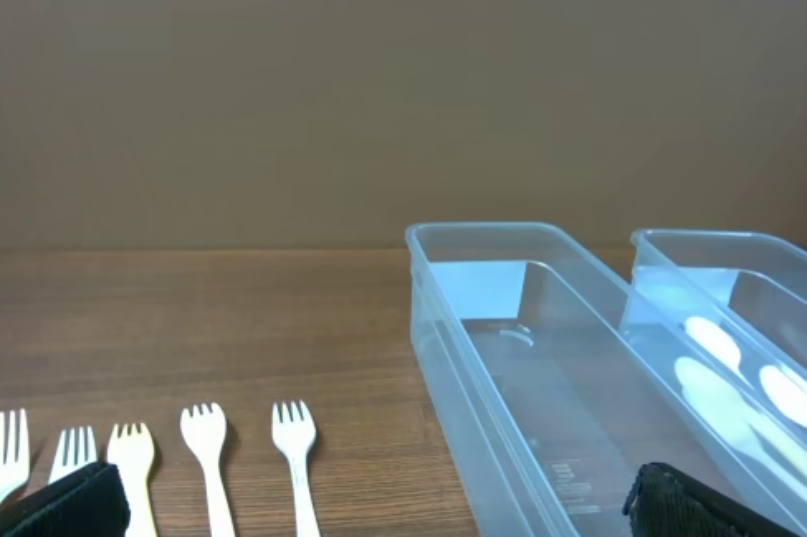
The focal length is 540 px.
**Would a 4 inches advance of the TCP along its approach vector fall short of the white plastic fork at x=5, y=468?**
Yes.

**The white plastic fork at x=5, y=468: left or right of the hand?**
Left.

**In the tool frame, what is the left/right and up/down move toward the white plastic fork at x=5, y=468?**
8.9 inches to the left, 6.3 inches down.

